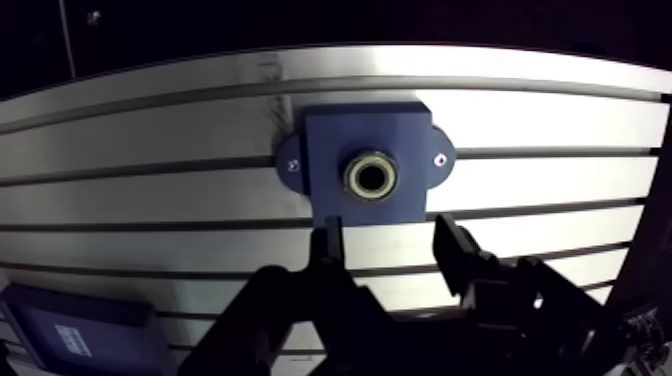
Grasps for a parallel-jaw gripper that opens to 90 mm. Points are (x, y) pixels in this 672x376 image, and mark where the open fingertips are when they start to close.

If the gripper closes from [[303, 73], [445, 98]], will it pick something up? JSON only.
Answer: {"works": false, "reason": "slips"}

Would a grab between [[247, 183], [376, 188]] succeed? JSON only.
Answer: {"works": false, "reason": "finger_hits_object"}

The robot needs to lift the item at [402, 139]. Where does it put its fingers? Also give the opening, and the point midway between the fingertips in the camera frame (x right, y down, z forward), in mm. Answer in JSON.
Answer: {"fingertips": [[297, 164], [434, 159]], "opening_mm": 90, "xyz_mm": [29, -20, 248]}

